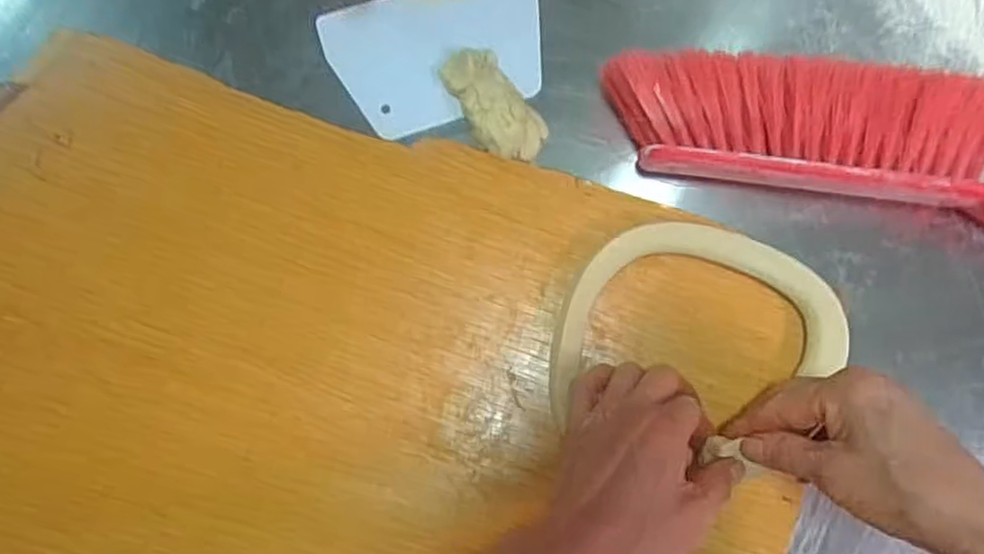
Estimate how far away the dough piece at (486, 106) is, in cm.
43.8
